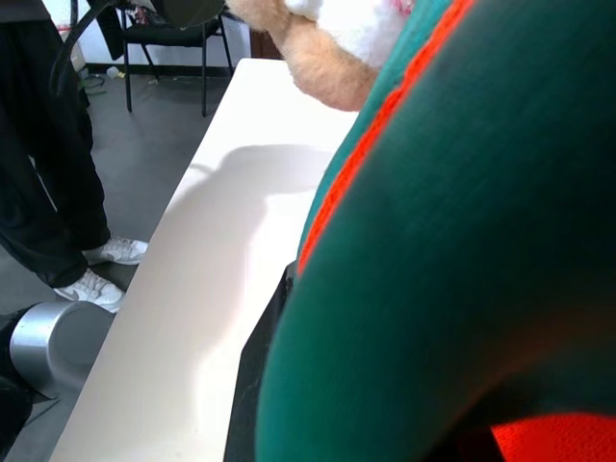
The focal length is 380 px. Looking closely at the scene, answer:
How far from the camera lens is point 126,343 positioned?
0.840 ft

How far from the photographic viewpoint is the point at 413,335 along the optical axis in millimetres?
52

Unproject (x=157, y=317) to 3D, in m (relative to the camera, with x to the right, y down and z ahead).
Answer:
(-0.104, 0.062, 0.268)

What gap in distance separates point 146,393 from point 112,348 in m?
0.05

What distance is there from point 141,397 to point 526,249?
24.2cm

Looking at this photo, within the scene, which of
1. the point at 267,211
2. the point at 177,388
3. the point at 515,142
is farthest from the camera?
the point at 267,211

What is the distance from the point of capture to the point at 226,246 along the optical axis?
1.026 feet

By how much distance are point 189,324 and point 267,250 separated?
8.4cm

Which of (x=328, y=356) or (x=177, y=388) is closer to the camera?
(x=328, y=356)

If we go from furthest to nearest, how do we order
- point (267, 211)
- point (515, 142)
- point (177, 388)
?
point (267, 211)
point (177, 388)
point (515, 142)

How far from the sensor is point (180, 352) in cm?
24.7

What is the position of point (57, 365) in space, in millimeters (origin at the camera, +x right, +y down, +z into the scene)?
(-186, 102, 281)

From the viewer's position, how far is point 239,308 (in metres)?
0.27

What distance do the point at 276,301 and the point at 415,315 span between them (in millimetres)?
35

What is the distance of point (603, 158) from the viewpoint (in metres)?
0.04

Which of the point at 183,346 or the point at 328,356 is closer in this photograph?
the point at 328,356

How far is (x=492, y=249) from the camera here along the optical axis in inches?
1.88

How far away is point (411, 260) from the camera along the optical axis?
0.05 m

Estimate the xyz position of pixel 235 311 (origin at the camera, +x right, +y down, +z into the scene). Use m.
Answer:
(-0.048, 0.057, 0.267)

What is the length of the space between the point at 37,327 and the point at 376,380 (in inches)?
12.55

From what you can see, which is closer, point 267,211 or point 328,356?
point 328,356

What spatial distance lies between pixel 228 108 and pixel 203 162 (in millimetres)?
123

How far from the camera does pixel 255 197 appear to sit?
35.9cm
